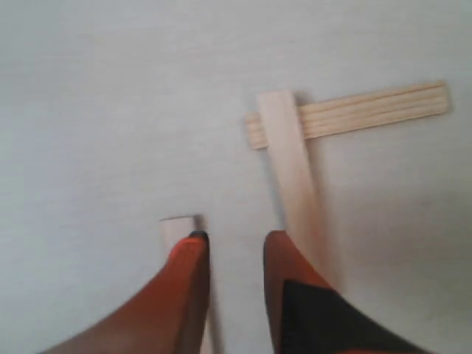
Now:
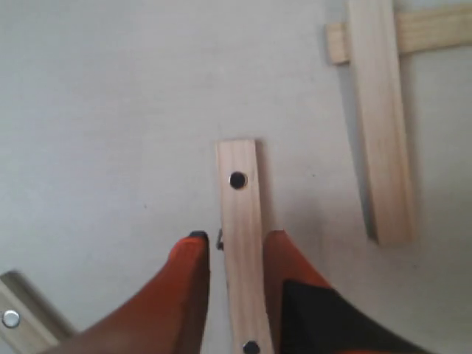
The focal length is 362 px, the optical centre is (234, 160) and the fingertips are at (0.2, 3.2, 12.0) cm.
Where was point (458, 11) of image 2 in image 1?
[350, 103]
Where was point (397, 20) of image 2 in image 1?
[300, 111]
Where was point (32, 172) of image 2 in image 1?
out of view
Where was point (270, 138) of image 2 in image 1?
[206, 214]
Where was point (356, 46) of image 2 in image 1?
[268, 133]
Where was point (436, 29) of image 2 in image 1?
[334, 118]
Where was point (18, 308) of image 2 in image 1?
out of view
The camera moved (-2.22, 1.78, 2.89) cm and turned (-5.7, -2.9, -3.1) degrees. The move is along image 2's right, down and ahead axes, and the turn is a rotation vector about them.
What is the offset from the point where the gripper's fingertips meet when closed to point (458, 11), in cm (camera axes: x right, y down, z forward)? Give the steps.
In image 1: (350, 103)
Lens distortion: small
With the camera's turn undone = (350, 103) rotated by (5.7, 2.9, 3.1) degrees = (377, 71)
Shift in x = 377 - 458 = -81 px
Pixels from centre = 377 - 234 = 143 px
Depth = (focal length * move right - pixels from centre * move ahead) / shift = (362 * (-2.22) - 143 * 2.89) / (-81) = (-803.64 - 413.27) / (-81) = -1216.91 / (-81) = 15.0 cm
Right of the camera = (x - centre x) * depth / focal length = (458 - 234) * 15.0 / 362 = 9.3 cm
Down from the camera = (y - centre y) * depth / focal length = (11 - 160) * 15.0 / 362 = -6.2 cm
From the fingertips = (right, down, depth) - fingertips = (9.3, -6.2, 15.0) - (0.2, 3.2, 12.0) = (9.1, -9.4, 3.0) cm
Would closing now pinch that exact spot? no
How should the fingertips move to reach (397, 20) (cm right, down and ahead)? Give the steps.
In image 1: (300, 111)
Lens distortion: small
With the camera's turn undone = (300, 111) rotated by (5.7, 2.9, 3.1) degrees = (324, 77)
Shift in x = 324 - 397 = -73 px
Pixels from centre = 324 - 234 = 90 px
Depth = (focal length * move right - pixels from centre * move ahead) / shift = (362 * (-2.22) - 90 * 2.89) / (-73) = (-803.64 - 260.1) / (-73) = -1063.74 / (-73) = 14.6 cm
Right of the camera = (x - centre x) * depth / focal length = (397 - 234) * 14.6 / 362 = 6.6 cm
Down from the camera = (y - centre y) * depth / focal length = (20 - 160) * 14.6 / 362 = -5.6 cm
From the fingertips = (right, down, depth) - fingertips = (6.6, -5.6, 14.6) - (0.2, 3.2, 12.0) = (6.4, -8.8, 2.6) cm
Would closing now pinch that exact spot? no
